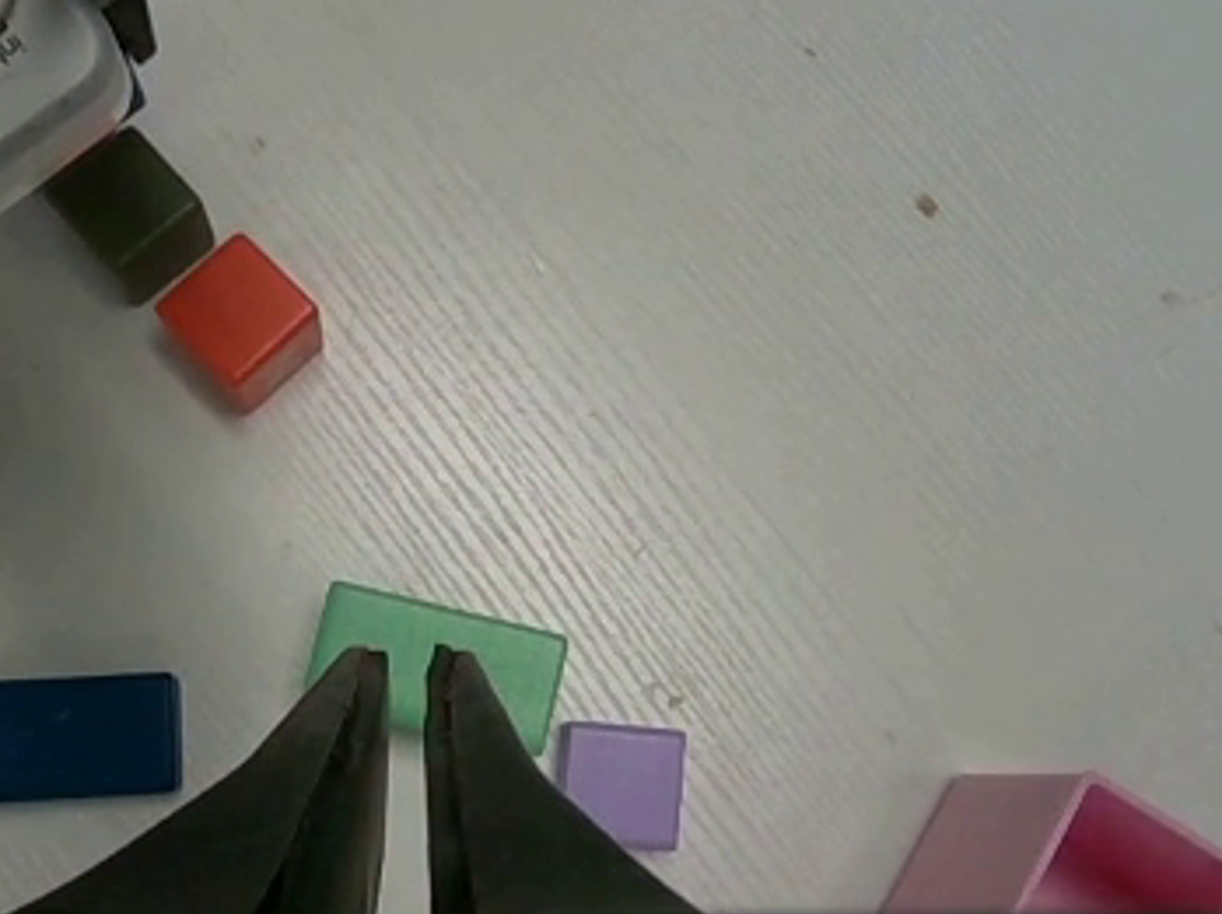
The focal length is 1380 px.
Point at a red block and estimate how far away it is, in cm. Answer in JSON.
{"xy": [236, 309], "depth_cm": 34.0}
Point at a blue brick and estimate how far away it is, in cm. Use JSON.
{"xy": [89, 737], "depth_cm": 33.6}
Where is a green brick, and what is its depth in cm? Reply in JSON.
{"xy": [523, 660], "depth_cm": 32.9}
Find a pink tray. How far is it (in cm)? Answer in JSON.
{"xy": [1090, 859], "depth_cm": 34.7}
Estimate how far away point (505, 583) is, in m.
0.362
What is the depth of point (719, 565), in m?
0.366
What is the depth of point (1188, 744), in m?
0.365
